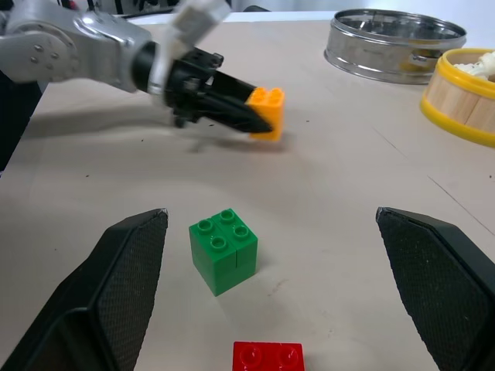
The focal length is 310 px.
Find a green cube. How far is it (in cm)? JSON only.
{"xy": [224, 245], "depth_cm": 16.9}
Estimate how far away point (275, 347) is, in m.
0.13
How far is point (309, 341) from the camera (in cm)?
16.5
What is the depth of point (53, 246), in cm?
20.9
